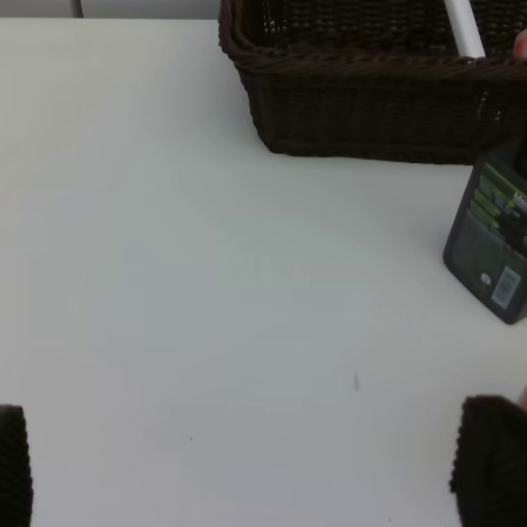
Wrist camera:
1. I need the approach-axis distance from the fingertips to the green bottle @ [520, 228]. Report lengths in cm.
around 25.6 cm
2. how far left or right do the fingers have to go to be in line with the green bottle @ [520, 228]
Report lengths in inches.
right 6.2 in
